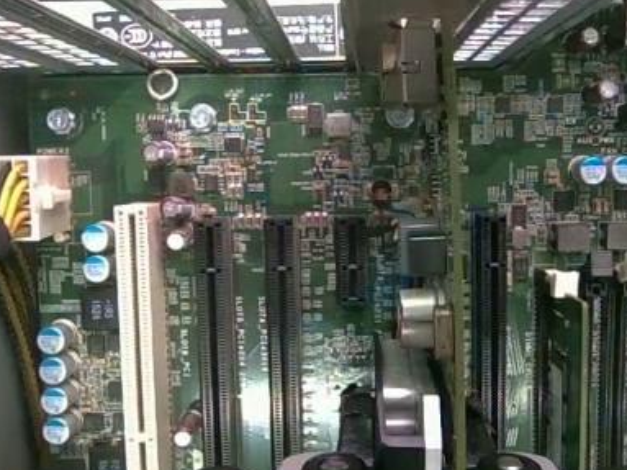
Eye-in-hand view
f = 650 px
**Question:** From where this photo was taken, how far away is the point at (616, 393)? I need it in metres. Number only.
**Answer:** 0.19

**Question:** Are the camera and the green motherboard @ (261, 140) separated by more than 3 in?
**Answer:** yes

